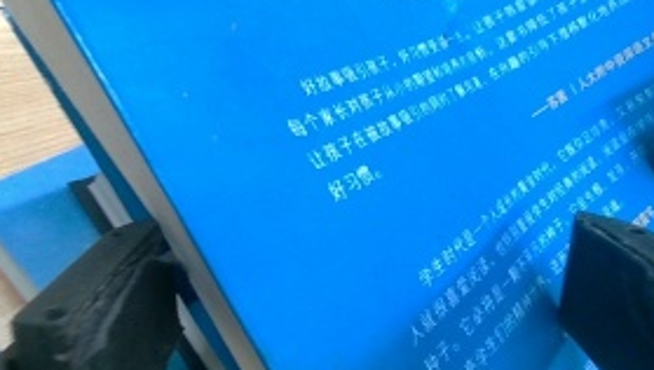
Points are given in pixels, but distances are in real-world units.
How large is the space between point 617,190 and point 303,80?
89 millimetres

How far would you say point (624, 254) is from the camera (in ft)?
0.255

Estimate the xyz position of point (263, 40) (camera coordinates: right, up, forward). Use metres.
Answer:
(-0.012, 0.027, 0.095)

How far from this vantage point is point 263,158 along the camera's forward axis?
0.091 meters

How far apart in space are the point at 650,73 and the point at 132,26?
141mm

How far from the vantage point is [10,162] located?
0.185m

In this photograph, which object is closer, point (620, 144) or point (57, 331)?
point (57, 331)

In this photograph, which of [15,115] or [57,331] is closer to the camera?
[57,331]

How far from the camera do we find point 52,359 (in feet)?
0.195

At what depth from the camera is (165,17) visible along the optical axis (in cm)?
8.8

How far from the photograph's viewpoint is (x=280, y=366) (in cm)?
8.4

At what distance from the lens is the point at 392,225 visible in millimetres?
100

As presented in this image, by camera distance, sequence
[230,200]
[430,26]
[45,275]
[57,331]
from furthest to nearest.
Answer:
[45,275], [430,26], [230,200], [57,331]

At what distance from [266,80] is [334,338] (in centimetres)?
4.8

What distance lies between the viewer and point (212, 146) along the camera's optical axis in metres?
0.087

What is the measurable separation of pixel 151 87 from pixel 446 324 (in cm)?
7.0

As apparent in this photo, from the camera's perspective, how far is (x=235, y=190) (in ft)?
0.286

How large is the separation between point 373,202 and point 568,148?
0.195 feet

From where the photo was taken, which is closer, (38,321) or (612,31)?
(38,321)

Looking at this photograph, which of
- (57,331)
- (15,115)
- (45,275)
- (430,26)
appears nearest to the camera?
(57,331)

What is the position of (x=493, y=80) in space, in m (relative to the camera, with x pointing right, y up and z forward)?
(0.039, 0.024, 0.121)

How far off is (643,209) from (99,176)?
0.505 feet

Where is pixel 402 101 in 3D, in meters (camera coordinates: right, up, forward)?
(0.015, 0.017, 0.107)
